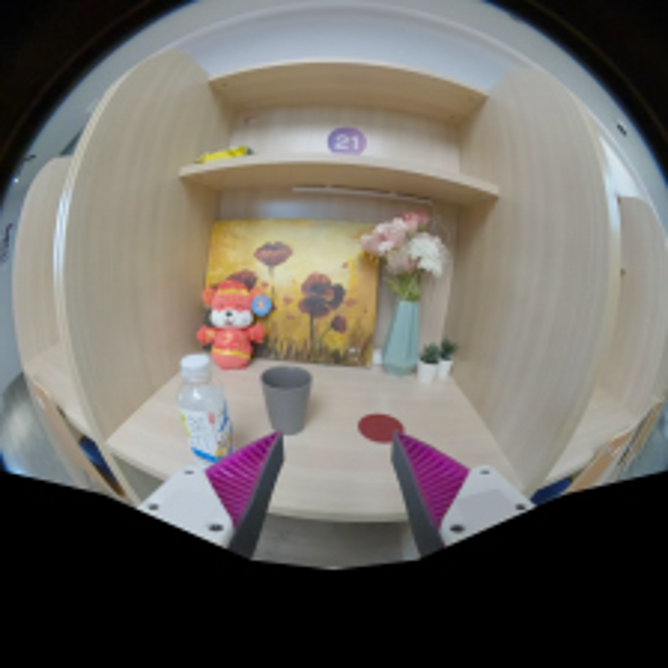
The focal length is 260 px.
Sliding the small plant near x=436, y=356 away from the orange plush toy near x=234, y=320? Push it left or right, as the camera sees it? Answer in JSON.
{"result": "right"}
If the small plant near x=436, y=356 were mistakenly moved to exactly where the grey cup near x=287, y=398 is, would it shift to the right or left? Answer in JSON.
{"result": "left"}
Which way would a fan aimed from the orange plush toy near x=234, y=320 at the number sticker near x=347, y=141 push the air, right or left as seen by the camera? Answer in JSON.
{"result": "right"}
